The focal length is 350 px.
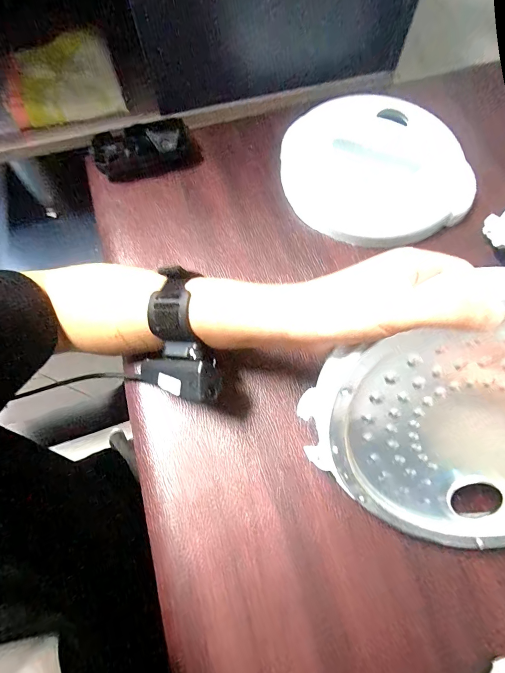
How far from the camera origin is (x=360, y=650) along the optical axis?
255mm

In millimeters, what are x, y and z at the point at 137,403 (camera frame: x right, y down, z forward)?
(-105, 61, 317)

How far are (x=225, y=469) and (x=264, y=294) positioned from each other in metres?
0.160

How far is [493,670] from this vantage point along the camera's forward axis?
0.785ft

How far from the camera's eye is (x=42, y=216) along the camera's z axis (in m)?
0.518

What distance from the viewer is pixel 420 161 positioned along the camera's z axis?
0.389 m

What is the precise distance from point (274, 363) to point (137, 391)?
12.9 centimetres

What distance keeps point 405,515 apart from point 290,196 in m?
0.330

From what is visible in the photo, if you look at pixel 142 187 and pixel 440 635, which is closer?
pixel 440 635

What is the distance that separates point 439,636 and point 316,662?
0.092m

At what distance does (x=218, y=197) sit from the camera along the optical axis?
0.396 meters

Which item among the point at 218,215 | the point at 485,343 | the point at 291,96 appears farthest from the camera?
the point at 291,96

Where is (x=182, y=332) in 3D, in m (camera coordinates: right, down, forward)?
(-0.052, -0.003, 0.259)

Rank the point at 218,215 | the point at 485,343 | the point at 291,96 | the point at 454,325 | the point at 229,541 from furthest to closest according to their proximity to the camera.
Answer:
1. the point at 291,96
2. the point at 218,215
3. the point at 229,541
4. the point at 485,343
5. the point at 454,325

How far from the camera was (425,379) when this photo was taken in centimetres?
22.4

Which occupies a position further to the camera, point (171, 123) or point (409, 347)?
point (171, 123)

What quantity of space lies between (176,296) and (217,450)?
0.142 m

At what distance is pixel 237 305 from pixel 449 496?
202 millimetres

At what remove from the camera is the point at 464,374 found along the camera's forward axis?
21.9cm

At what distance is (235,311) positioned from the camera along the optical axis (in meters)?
0.235

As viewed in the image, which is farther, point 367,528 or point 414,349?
point 367,528

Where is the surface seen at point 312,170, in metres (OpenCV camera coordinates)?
(0.067, -0.188, 0.392)

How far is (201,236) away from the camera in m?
0.385
